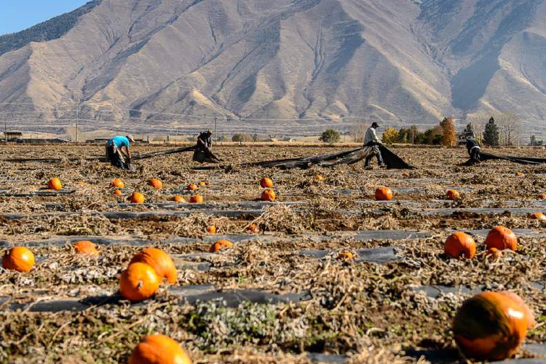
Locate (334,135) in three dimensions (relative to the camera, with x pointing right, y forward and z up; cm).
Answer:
(800, 7212, 601)

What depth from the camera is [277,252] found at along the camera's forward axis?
663 centimetres

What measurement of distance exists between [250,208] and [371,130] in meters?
10.0

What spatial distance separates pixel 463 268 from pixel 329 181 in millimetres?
8737

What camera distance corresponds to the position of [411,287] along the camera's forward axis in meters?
5.14

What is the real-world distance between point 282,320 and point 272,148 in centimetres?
3769

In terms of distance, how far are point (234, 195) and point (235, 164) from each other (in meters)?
8.14

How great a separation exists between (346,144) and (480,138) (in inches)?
610

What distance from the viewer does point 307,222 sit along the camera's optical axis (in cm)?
872

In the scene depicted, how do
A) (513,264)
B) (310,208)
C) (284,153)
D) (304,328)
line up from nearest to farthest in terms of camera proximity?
(304,328) < (513,264) < (310,208) < (284,153)

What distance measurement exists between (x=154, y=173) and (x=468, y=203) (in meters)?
10.2

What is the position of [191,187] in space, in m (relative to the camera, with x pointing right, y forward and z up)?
(-1.88, 12.96, -0.13)

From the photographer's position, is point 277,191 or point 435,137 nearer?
point 277,191

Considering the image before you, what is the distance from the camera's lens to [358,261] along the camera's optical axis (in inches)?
240

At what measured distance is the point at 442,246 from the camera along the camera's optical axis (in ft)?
23.0

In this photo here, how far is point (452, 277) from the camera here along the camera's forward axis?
215 inches

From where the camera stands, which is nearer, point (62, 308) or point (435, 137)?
point (62, 308)

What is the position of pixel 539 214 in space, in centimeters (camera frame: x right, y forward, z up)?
(445, 910, -54)

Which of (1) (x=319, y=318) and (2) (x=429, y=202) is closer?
(1) (x=319, y=318)

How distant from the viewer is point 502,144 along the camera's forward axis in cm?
6351

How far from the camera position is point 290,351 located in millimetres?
4095

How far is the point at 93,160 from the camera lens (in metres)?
24.4

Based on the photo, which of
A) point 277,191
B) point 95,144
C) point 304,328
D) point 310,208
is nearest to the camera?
point 304,328
